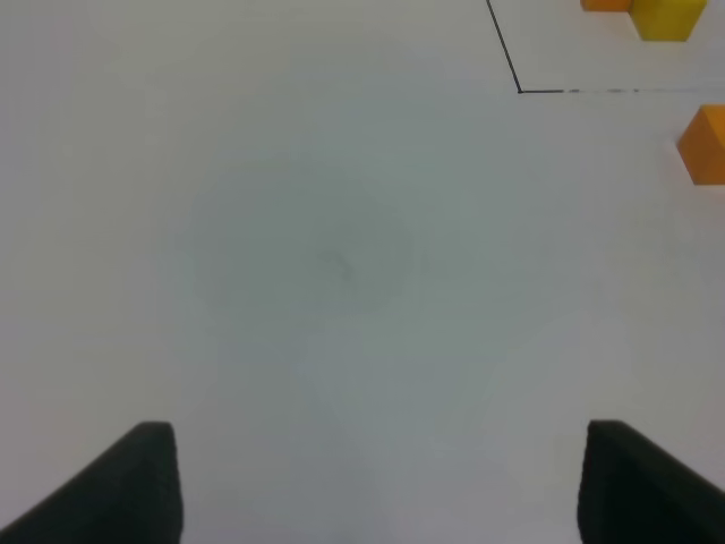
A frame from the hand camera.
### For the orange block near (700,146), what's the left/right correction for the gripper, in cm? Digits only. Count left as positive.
-22.4

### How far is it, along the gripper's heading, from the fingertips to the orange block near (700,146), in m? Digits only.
0.365

